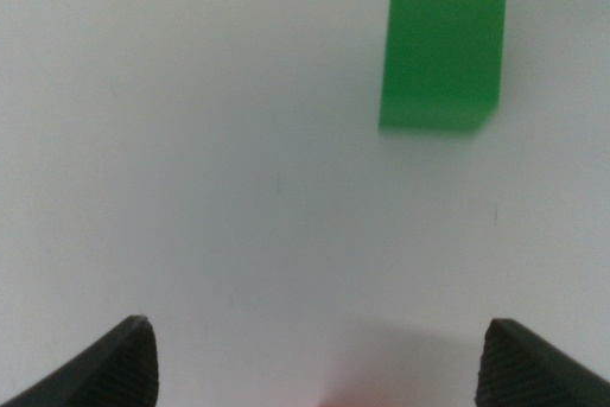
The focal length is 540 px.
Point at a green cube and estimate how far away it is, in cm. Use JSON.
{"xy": [443, 67], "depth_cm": 23.1}
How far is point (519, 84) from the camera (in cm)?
27.6
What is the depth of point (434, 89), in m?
0.234
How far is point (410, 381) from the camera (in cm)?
27.2
